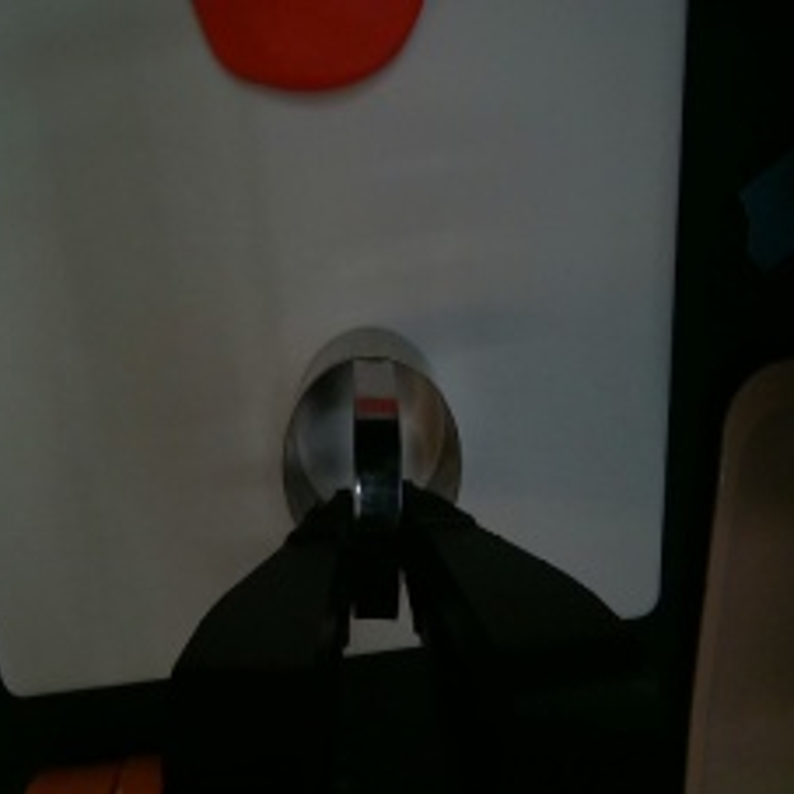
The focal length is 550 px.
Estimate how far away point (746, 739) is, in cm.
24.2
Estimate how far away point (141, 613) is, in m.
0.234
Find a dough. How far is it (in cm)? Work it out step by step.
Position in the image: (306, 36)
Opposite edges: (211, 47), (400, 47)
Apparent size = 400 - 211 = 189 px
Actual size ~ 6.3 cm
Depth = focal length * actual size / apparent size = 550 * 6.3 / 189 = 18.3 cm
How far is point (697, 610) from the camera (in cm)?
23.1
